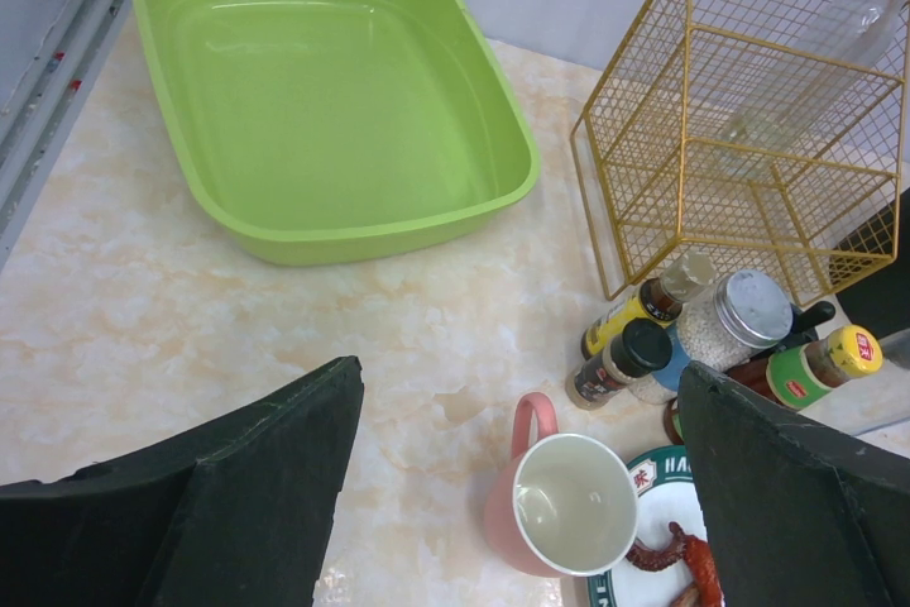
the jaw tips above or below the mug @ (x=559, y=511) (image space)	Above
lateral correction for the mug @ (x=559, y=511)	Right
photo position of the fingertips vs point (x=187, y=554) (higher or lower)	Higher
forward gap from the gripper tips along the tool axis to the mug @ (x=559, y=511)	6.0 centimeters
